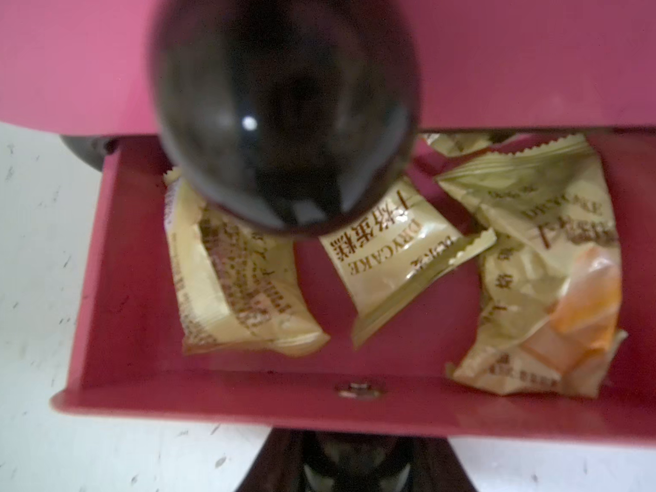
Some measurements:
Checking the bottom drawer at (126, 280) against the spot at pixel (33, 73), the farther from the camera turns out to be the bottom drawer at (126, 280).
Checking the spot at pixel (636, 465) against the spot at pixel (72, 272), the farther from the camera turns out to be the spot at pixel (72, 272).
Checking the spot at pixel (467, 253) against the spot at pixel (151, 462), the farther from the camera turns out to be the spot at pixel (151, 462).
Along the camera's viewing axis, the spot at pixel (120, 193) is 100 millimetres out.
